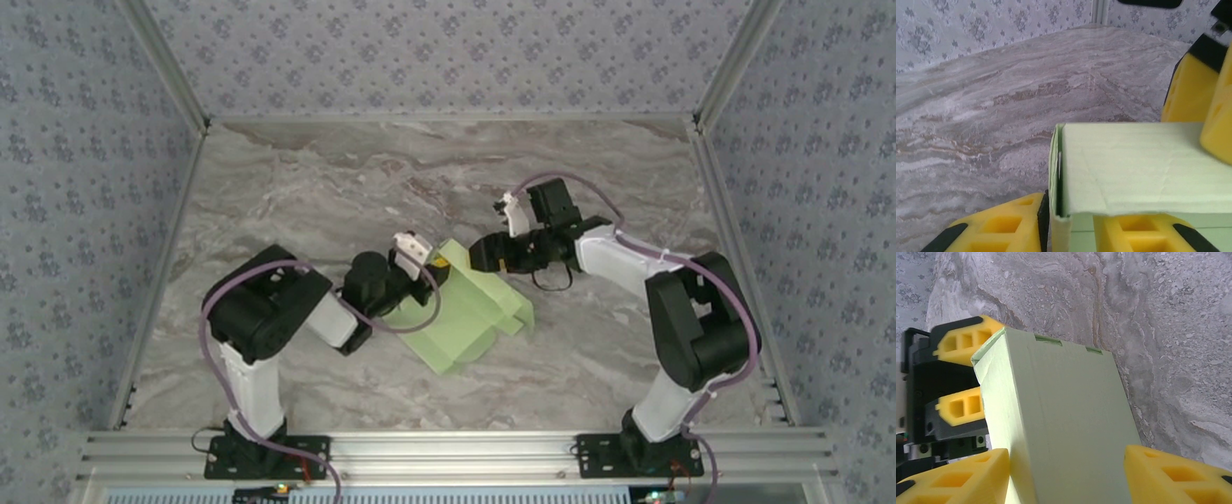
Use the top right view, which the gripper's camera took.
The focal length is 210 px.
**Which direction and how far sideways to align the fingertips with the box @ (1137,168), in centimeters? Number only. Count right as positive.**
+2.3

